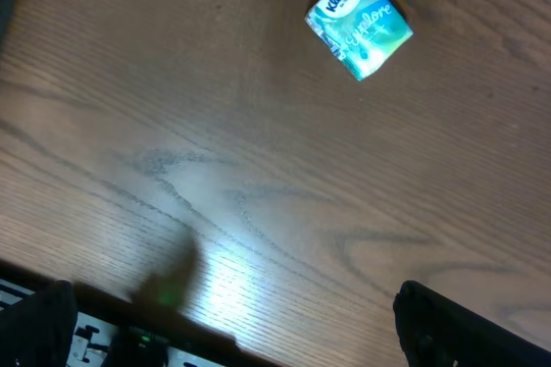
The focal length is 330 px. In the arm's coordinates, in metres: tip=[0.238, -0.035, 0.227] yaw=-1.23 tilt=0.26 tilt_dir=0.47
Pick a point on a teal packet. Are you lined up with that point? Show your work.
Teal packet: at (362, 29)
Spot straight below the gripper: (238, 170)
Error right in the picture ≈ 0.099 m
Error up in the picture ≈ 0.125 m
Picture right, in the arm's axes = (cos(yaw), sin(yaw)) = (cos(-1.23), sin(-1.23)) = (0.334, -0.942)
Picture up, in the arm's axes = (-sin(yaw), cos(yaw)) = (0.942, 0.334)
Move = error right · picture right + error up · picture up = 0.099 · (0.334, -0.942) + 0.125 · (0.942, 0.334) = (0.151, -0.052) m
Target = tip + move = (0.238, -0.035) + (0.151, -0.052) = (0.389, -0.087) m
Length of the move = √(0.151² + (-0.052)²) = 0.160 m
Lined up (within 0.02 m)? 0.160 ≥ 0.02, so no
